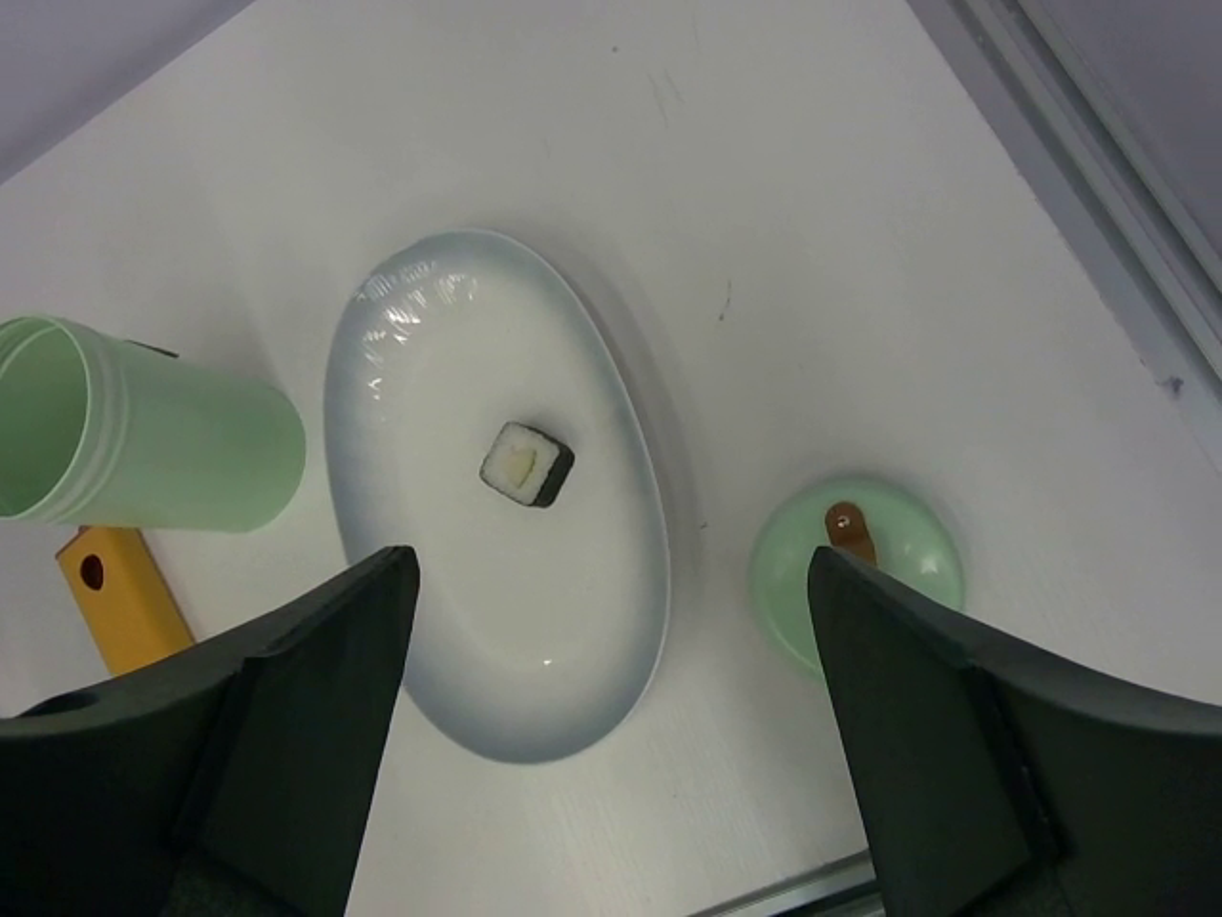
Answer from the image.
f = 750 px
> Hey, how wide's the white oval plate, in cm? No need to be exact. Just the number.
19
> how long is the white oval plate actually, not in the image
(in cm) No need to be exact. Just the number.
31
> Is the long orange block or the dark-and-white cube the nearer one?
dark-and-white cube
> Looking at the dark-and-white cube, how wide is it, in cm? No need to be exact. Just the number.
5
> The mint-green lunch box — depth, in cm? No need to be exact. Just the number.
39
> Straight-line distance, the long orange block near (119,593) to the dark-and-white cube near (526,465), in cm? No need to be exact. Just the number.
30
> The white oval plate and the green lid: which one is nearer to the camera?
green lid
